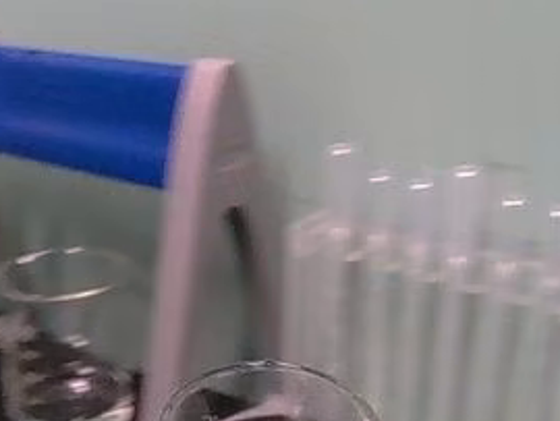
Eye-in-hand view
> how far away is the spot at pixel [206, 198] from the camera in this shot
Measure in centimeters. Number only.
42.7
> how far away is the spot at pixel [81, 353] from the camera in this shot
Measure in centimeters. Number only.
54.2
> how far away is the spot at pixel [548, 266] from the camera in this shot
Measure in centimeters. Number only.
39.2
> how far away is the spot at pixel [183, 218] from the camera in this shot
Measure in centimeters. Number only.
42.5
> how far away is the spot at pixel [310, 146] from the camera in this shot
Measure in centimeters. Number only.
50.7
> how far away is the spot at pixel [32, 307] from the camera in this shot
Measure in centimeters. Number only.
51.0
